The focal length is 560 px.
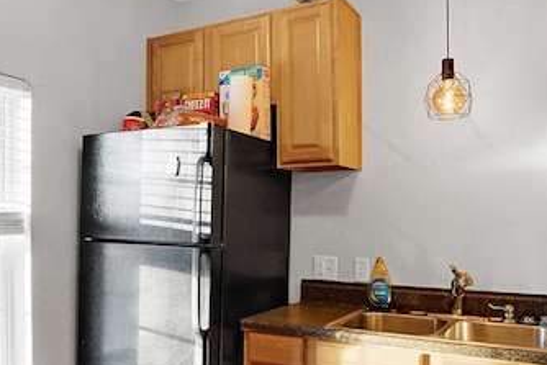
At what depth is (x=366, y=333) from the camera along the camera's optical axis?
211cm

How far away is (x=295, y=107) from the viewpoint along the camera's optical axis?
261 centimetres

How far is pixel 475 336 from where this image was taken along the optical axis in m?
2.41

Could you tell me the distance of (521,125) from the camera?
8.29ft

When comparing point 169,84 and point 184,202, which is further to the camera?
point 169,84

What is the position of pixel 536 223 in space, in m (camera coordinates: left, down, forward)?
(-1.08, 0.18, 2.46)

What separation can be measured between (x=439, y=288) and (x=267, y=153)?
1.00 meters

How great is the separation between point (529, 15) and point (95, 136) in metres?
1.92

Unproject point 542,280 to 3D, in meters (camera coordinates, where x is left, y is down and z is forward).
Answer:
(-1.10, 0.42, 2.44)

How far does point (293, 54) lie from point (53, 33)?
1092 millimetres

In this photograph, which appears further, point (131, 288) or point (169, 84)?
point (169, 84)

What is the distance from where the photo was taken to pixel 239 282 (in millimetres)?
2381

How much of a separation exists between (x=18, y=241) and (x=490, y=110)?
2.13m

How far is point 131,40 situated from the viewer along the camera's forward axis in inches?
116

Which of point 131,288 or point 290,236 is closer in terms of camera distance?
point 131,288

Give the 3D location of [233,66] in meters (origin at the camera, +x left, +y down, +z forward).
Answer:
(0.21, -0.57, 2.78)

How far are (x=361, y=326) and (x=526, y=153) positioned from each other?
1.02 metres

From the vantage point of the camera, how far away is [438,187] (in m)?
2.65

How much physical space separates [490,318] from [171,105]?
1728mm

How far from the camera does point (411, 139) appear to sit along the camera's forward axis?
107 inches

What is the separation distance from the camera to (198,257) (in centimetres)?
217
